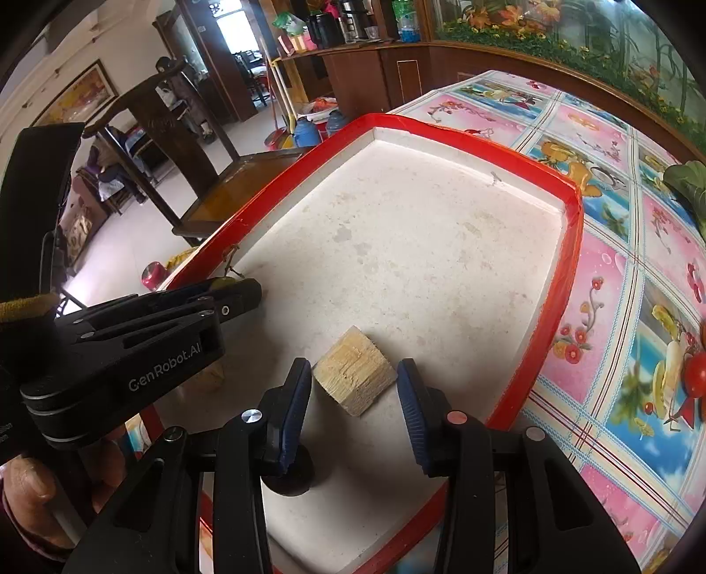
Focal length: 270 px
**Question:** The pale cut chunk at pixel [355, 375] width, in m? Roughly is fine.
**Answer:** The real-world width of the pale cut chunk at pixel [355, 375] is close to 0.03 metres.

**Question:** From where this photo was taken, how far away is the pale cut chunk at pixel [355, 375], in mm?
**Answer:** In this image, the depth of the pale cut chunk at pixel [355, 375] is roughly 108 millimetres.

